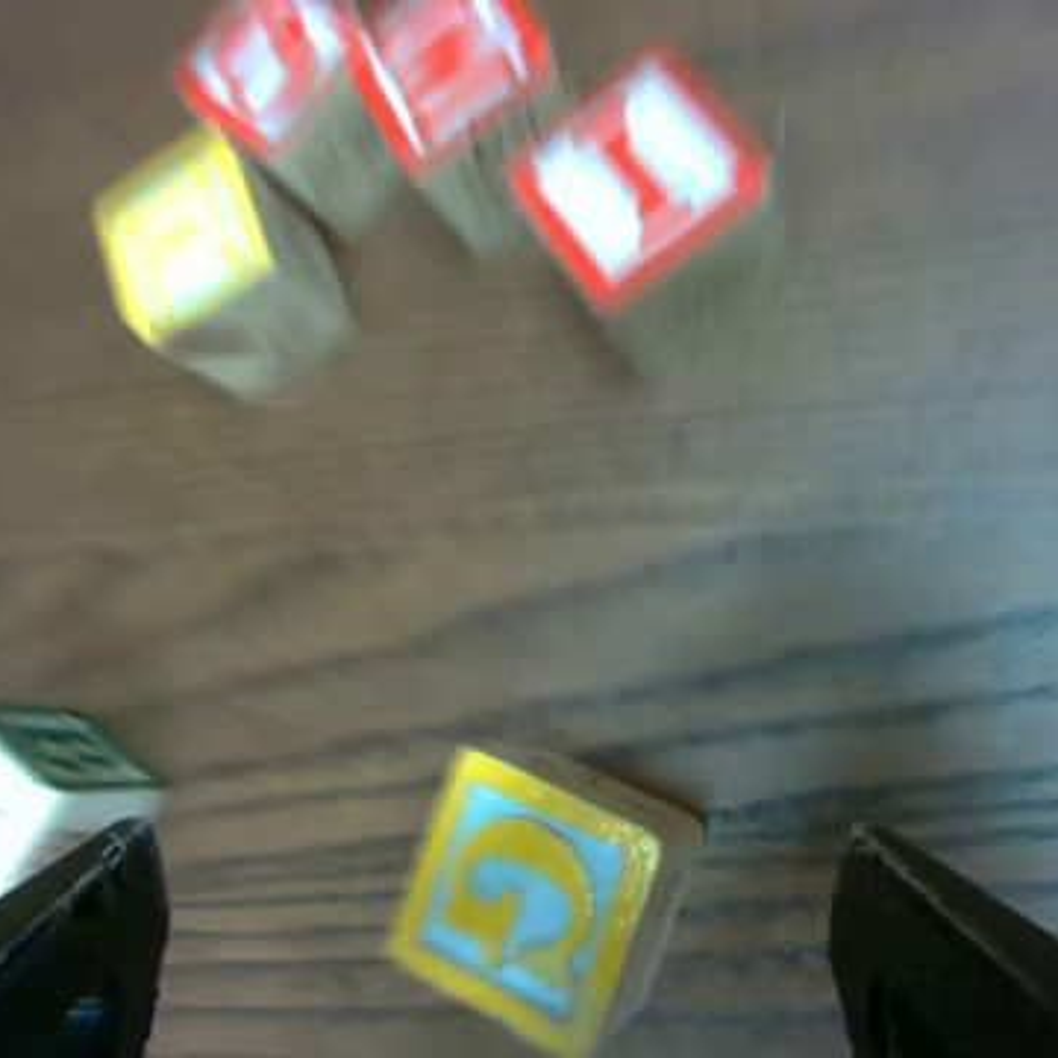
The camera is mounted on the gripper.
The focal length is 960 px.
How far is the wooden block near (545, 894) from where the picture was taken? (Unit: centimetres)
approx. 11.8 centimetres
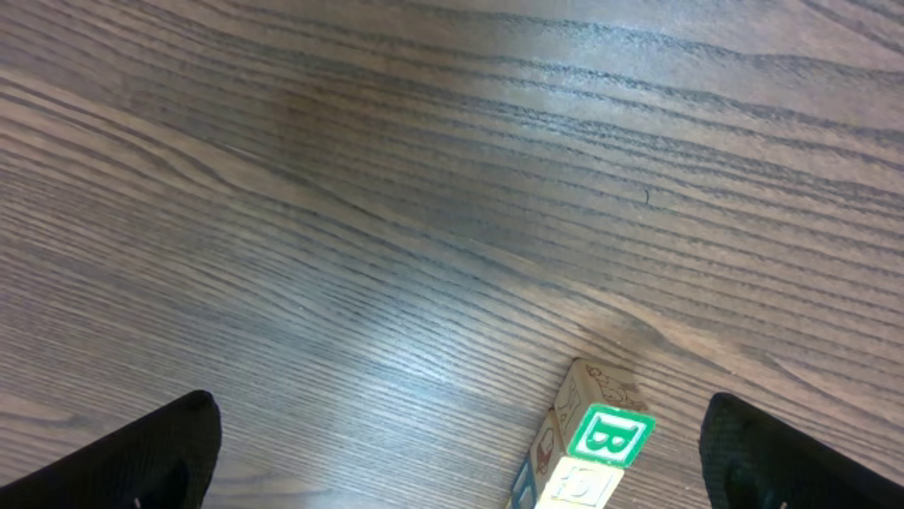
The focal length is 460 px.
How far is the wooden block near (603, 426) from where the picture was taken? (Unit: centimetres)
approx. 18.8 centimetres
